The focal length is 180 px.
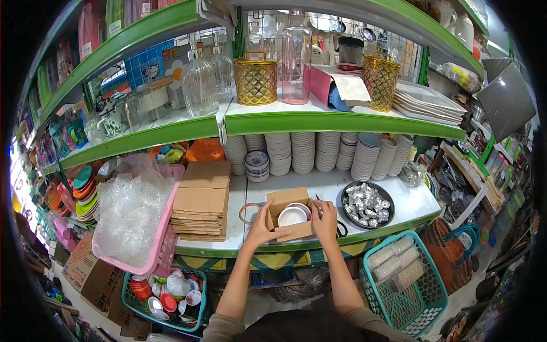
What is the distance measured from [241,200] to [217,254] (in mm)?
216

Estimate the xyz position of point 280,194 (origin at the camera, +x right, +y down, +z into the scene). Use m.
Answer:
(0.010, 0.075, 0.528)

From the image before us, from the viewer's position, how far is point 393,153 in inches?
23.37

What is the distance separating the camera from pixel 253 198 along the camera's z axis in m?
0.630

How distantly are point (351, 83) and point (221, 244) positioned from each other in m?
0.560

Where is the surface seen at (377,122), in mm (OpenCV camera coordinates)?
(221, -103, 333)

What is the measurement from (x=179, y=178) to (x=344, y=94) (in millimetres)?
531

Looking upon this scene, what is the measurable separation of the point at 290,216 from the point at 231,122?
32.1 centimetres

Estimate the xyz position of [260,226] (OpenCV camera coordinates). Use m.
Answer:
(-0.046, 0.156, 0.457)

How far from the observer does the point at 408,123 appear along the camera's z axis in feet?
1.058

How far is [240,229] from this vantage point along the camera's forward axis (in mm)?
531

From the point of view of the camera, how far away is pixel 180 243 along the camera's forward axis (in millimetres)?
478

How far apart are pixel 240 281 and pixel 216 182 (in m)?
0.290

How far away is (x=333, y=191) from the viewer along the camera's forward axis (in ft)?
2.119

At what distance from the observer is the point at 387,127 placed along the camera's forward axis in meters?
0.337

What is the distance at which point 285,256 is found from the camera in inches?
22.87

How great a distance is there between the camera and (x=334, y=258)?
0.390 m
